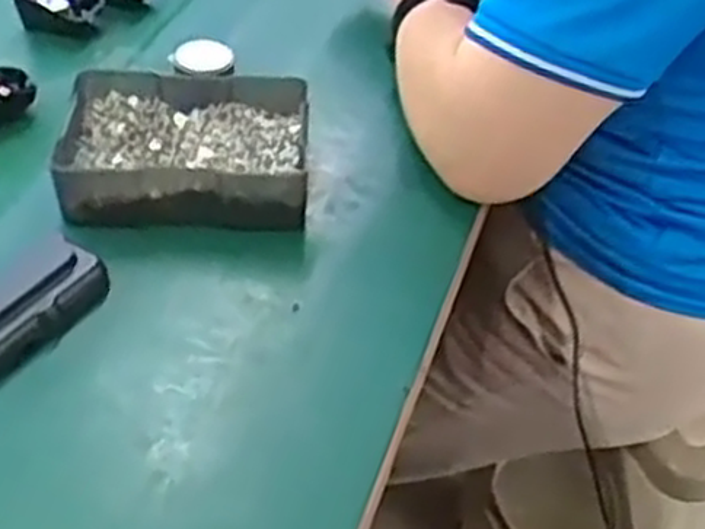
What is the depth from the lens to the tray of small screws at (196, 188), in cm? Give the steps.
Edges: (54, 147), (306, 152)
Real size across the line of sight ≈ 16.9 cm
Size in the image = √((306 − 54)² + (152 − 147)²) = 252 px
Focal length ≈ 1010 px
Distance = focal length × real size ÷ size in the image = 1010 × 16.9 ÷ 252 = 67.7 cm
